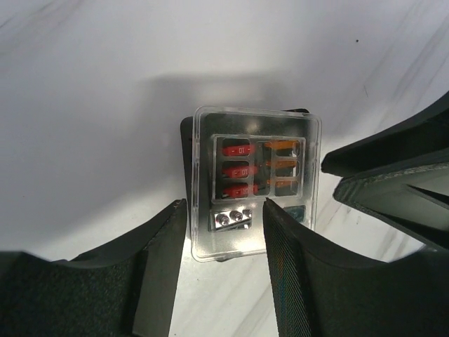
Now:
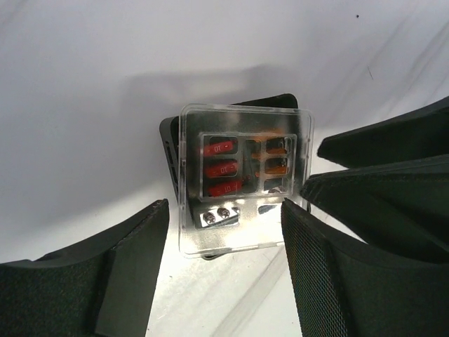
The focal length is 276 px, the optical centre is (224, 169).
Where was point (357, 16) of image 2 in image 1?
[357, 40]
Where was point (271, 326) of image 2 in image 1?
hidden
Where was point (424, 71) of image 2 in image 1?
[405, 93]
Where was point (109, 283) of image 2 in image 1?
on the gripper
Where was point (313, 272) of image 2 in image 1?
on the gripper
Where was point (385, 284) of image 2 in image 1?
on the gripper
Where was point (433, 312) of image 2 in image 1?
on the gripper
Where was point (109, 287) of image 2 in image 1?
on the gripper
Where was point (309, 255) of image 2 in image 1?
on the gripper
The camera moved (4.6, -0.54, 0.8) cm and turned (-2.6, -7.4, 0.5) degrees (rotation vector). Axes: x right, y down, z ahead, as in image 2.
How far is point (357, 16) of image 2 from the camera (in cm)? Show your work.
In image 1: (357, 40)
Lens distortion: small
With the camera's turn undone = (357, 40) rotated by (2.6, 7.4, -0.5) degrees = (407, 12)
Parallax in x = 407 - 357 = 50 px
Pixels from centre = 407 - 224 = 183 px
Depth = (focal length * move right - pixels from centre * move ahead) / parallax = (276 * 4.6 - 183 * 0.8) / 50 = (1269.6 - 146.4) / 50 = 1123.2 / 50 = 22.5 cm
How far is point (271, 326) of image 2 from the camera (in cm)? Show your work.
In image 1: hidden, so can't triangulate
Estimated depth: about 24.2 cm
